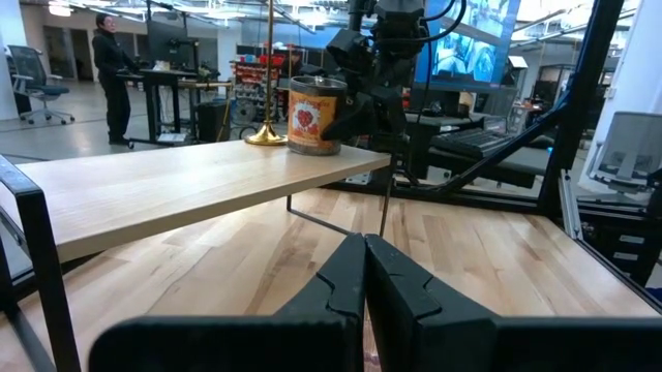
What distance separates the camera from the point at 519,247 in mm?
509

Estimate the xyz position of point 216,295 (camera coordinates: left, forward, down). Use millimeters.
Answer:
(121, 344, 111)

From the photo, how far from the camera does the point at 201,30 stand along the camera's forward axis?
3317 mm

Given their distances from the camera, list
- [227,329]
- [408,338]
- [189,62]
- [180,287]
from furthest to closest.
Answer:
[189,62], [180,287], [408,338], [227,329]

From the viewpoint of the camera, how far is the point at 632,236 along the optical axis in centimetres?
64.8

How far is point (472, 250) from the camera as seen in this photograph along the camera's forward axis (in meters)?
0.49

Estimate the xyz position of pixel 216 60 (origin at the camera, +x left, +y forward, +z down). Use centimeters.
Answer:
(120.3, 341.8, -130.2)

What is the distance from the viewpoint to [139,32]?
346.5cm

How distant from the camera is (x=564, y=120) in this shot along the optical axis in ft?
2.02

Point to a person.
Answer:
(107, 76)

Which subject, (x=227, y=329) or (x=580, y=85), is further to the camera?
(x=580, y=85)

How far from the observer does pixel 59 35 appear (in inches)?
143.01

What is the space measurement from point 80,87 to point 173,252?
456.2cm

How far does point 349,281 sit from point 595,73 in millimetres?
719

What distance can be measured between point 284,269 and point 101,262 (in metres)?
0.21

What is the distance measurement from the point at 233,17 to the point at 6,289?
138.64 inches

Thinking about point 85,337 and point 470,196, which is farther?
point 470,196

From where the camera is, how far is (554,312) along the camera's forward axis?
0.37 m
